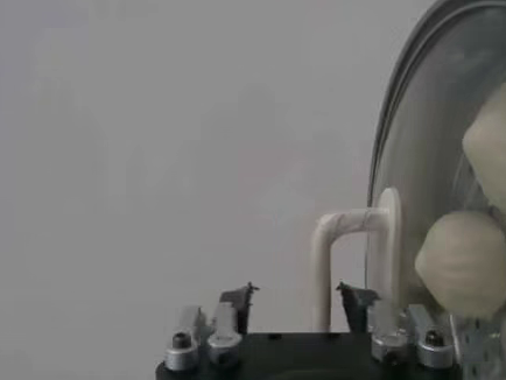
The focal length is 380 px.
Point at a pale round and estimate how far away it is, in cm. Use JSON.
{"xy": [463, 260], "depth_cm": 24.8}
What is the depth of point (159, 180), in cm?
56.1
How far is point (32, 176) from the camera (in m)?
0.553
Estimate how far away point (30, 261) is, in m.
0.545
